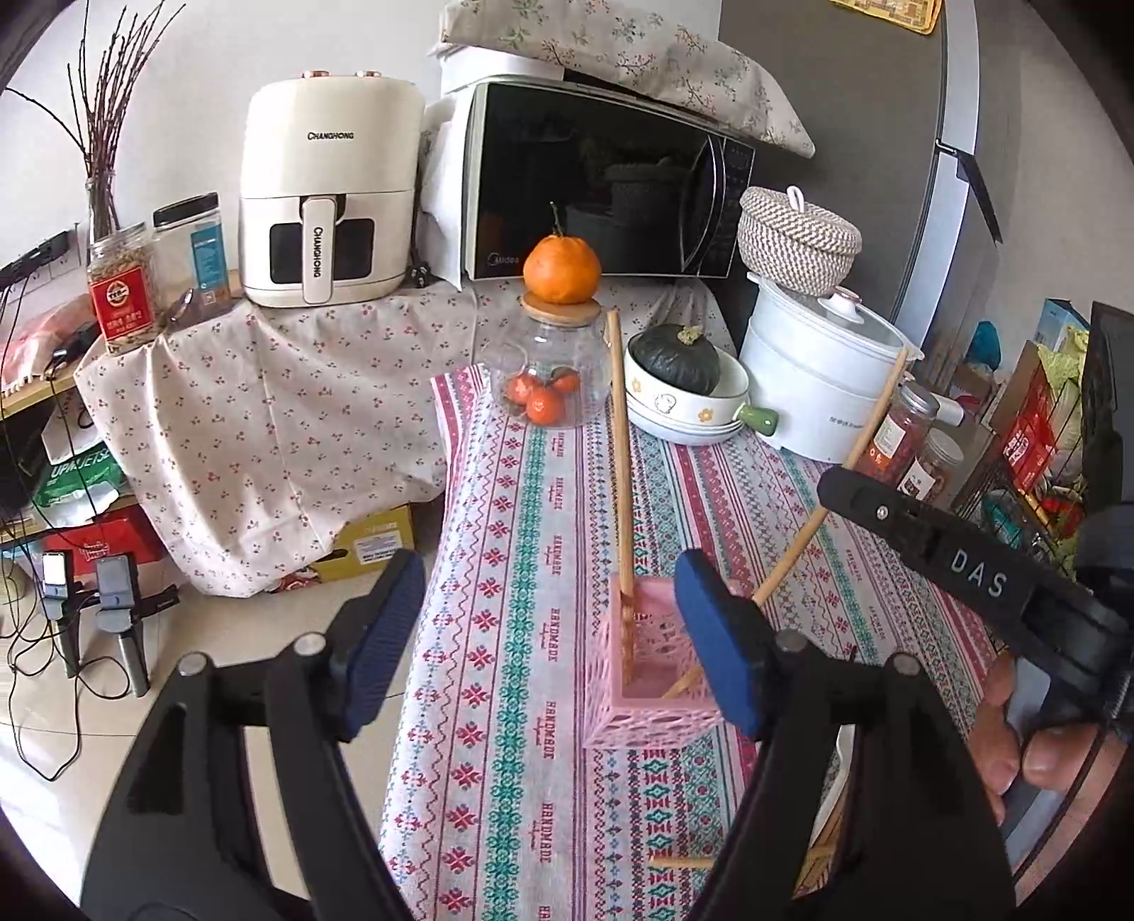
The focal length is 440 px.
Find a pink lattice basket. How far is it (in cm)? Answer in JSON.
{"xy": [624, 718], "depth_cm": 18.3}
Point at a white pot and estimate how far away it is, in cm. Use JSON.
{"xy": [816, 359], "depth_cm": 40.5}
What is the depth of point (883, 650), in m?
0.27
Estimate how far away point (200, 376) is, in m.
0.40
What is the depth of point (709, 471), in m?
0.45
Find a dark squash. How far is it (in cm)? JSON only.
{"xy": [675, 353], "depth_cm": 43.7}
